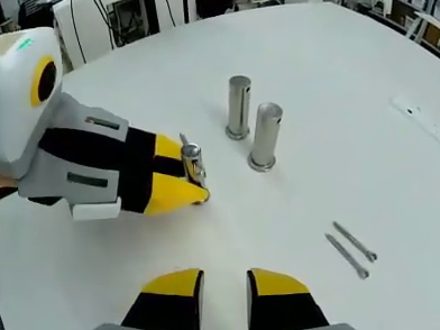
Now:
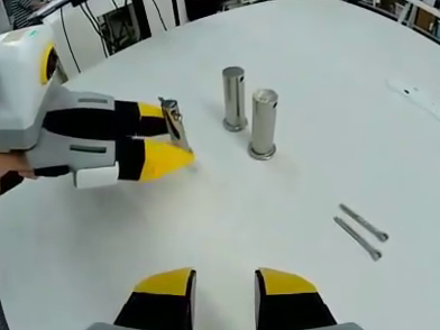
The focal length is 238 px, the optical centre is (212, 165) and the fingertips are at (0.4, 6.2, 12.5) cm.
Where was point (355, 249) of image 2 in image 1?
[344, 266]
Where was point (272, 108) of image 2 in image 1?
[276, 123]
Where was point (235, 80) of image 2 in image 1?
[241, 90]
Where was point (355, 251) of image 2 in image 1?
[344, 269]
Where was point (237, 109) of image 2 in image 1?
[240, 118]
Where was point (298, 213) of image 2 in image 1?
[291, 227]
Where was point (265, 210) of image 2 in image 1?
[260, 221]
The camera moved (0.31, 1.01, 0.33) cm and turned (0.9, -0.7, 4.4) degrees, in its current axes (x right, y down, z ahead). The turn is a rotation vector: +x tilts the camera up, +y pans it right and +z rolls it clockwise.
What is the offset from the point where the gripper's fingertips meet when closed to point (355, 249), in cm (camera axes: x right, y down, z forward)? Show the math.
Same point in image 1: (344, 266)
Lens distortion: too large to triangulate
Depth by eye: about 15.1 cm
Right of the camera: about 11.1 cm
Down from the camera: about 6.4 cm
From the fingertips = (right, down, depth) - fingertips = (11.1, 6.4, 15.1) - (0.4, 6.2, 12.5) = (10.7, 0.2, 2.6) cm
Between the fingers? no
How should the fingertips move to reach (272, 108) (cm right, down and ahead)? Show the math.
Same point in image 1: (276, 123)
Lens distortion: small
Corrected for the turn = (276, 123) rotated by (-0.9, 0.7, -4.4) degrees = (276, 122)
Disparity in y = 122 - 108 = 14 px
Pixels from centre = 122 - 165 = -43 px
Depth = (focal length * move down - pixels from centre * move ahead) / disparity = (238 * 1.01 - (-43) * 0.33) / 14 = (240.38 - (-14.19)) / 14 = 254.57 / 14 = 18.2 cm
Right of the camera: about 4.8 cm
Down from the camera: about -4.6 cm
From the fingertips = (right, down, depth) - fingertips = (4.8, -4.6, 18.2) - (0.4, 6.2, 12.5) = (4.4, -10.8, 5.7) cm
Between the fingers? no
